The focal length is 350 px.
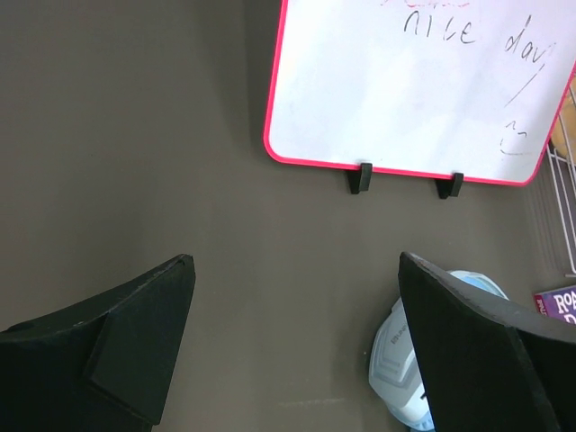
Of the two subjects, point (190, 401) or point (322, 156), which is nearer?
point (190, 401)

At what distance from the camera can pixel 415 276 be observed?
12.7 centimetres

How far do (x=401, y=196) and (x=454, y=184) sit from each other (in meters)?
0.069

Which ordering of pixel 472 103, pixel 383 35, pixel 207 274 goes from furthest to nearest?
pixel 472 103 → pixel 383 35 → pixel 207 274

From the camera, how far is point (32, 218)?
10.85 inches

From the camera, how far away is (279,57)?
0.315 m

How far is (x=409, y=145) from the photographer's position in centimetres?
40.1

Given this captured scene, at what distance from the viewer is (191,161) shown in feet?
1.120

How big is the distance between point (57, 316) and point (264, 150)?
310mm

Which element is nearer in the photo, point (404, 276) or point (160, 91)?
point (404, 276)

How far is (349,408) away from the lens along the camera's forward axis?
329 mm

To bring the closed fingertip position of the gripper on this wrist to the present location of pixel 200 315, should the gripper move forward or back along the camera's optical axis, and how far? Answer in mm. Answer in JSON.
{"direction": "forward", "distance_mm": 153}

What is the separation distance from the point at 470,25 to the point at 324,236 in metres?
0.280

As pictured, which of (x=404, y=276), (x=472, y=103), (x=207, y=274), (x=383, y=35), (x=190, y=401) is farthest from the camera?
(x=472, y=103)

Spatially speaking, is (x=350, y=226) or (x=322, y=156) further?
(x=350, y=226)

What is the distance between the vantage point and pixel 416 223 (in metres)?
0.433

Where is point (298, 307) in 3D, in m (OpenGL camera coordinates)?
(0.006, -0.087, -0.339)

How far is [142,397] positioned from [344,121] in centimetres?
31.5

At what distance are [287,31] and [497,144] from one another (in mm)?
316

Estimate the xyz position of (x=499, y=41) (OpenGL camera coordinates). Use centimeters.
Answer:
(23.9, 20.2, -40.1)

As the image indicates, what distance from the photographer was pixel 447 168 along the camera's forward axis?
436mm

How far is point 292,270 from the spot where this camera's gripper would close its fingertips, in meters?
0.203

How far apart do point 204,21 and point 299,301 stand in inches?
13.03

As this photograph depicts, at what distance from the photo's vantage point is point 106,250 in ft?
0.947

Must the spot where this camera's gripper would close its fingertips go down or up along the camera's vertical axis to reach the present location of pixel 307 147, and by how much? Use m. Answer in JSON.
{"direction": "up", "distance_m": 0.089}

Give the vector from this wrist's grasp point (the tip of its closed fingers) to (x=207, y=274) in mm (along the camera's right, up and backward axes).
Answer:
(-77, -33, -165)

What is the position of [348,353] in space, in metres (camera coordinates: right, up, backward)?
(0.055, -0.135, -0.345)
